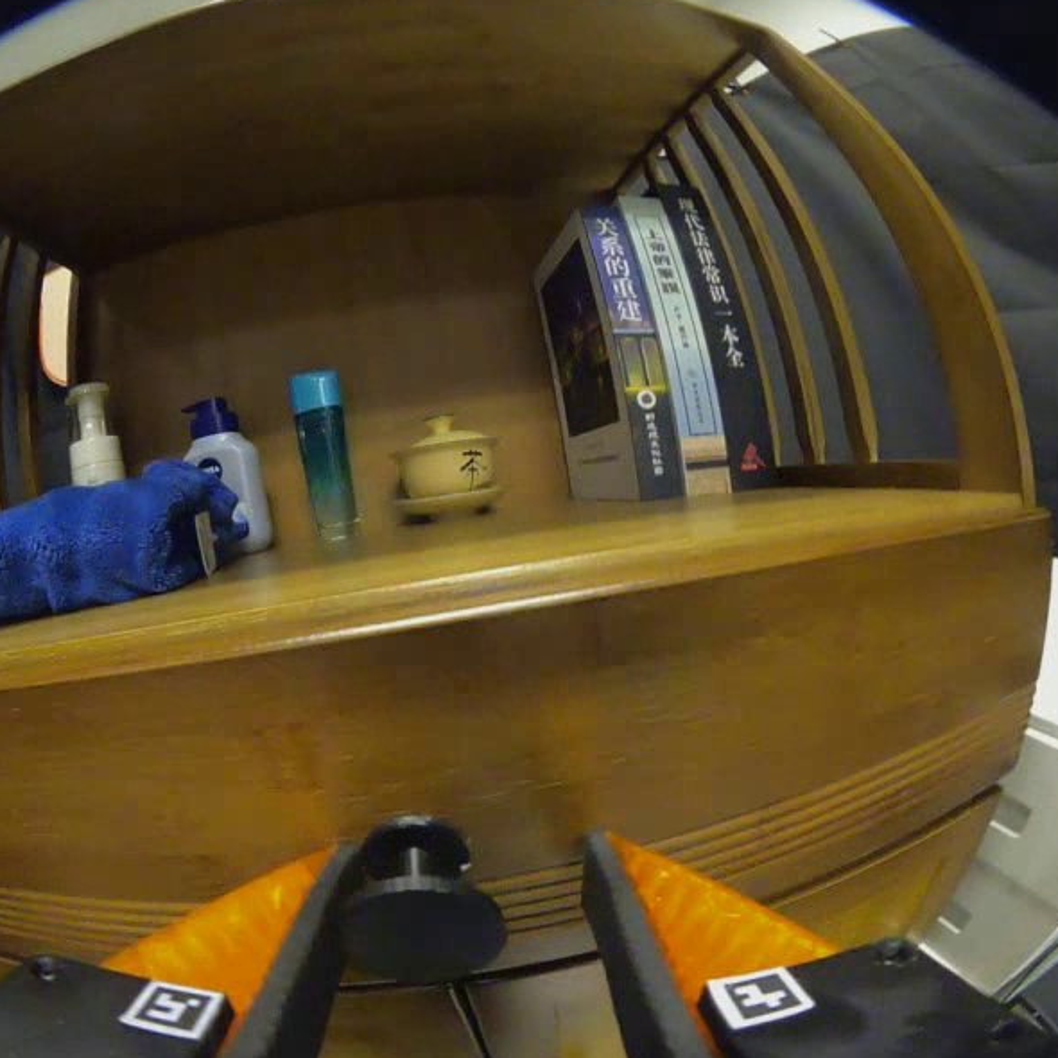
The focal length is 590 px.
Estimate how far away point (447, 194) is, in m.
0.426
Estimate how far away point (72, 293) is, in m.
0.370
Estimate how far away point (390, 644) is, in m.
0.144
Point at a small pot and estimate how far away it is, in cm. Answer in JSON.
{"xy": [449, 461], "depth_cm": 40.9}
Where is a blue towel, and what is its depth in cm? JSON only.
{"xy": [90, 546], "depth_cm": 20.3}
